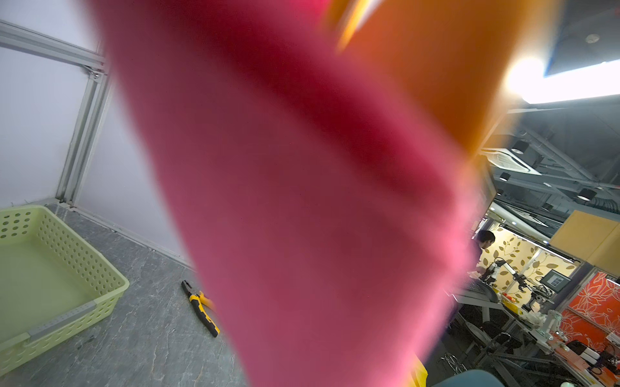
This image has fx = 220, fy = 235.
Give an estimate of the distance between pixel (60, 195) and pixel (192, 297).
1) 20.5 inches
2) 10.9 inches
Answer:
1
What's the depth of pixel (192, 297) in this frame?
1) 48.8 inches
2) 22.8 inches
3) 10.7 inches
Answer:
2
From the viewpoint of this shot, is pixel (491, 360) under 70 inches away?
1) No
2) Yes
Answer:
1
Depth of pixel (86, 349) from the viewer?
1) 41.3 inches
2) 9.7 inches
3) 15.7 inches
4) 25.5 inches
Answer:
3
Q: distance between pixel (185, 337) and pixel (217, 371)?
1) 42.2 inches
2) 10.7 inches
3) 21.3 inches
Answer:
3
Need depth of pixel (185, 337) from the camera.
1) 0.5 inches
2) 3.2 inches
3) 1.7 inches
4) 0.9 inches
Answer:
2
